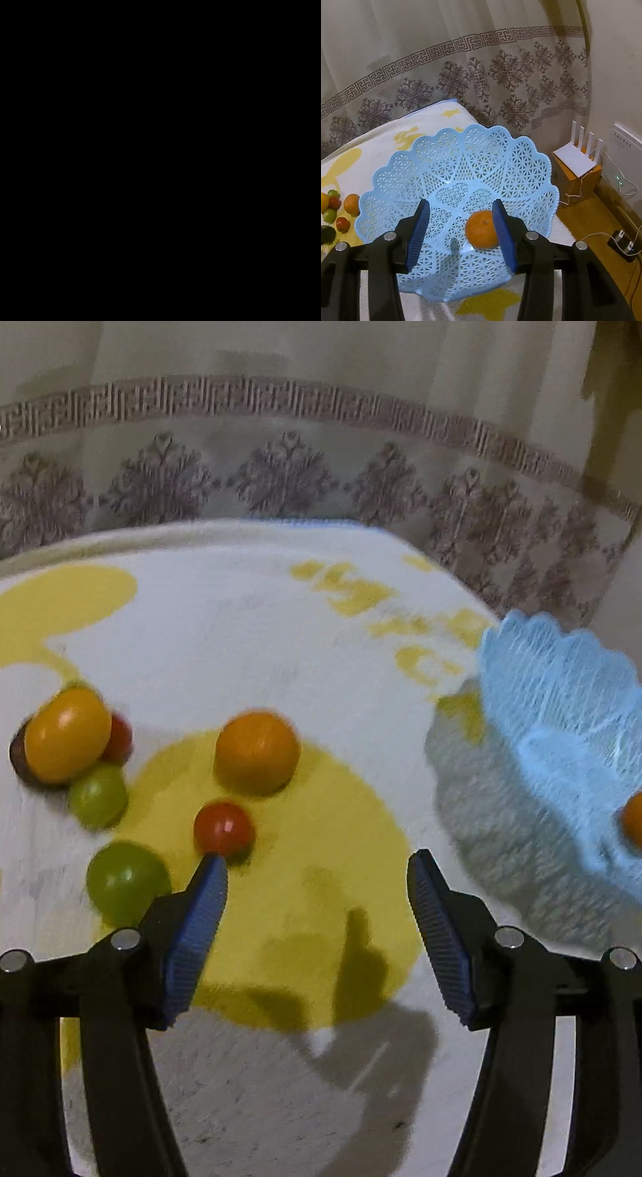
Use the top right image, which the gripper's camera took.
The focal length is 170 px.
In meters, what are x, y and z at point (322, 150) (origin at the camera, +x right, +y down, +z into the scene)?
(-0.625, -0.044, 0.451)

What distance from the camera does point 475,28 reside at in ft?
1.29

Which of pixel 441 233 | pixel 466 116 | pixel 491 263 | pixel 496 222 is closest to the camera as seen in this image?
pixel 496 222

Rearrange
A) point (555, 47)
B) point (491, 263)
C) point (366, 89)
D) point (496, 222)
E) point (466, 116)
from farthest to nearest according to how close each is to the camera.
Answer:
point (555, 47) → point (366, 89) → point (466, 116) → point (491, 263) → point (496, 222)

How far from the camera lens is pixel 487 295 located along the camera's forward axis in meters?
0.12

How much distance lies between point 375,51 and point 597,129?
40.64 inches

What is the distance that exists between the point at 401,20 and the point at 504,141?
51.5cm

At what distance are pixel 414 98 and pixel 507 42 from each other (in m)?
0.37

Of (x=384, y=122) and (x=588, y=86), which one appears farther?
(x=588, y=86)

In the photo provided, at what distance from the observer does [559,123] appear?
2.766 ft

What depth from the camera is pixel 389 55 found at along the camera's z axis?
0.41 metres

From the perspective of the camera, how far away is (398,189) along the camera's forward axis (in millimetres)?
211

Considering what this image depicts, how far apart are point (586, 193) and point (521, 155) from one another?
2.921 ft

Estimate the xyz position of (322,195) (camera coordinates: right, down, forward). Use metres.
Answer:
(-0.307, 0.069, 0.217)

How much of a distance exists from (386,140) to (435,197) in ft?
0.89

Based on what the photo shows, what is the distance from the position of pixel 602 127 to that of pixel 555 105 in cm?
28.3

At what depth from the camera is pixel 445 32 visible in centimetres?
43.4

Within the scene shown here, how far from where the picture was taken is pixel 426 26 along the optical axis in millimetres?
399

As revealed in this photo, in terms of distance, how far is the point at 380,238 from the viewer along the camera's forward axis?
0.07m

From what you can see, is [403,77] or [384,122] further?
[384,122]

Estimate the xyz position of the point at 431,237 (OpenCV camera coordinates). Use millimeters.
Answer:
(-56, 90, 178)

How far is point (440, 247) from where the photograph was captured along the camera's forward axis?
0.17m
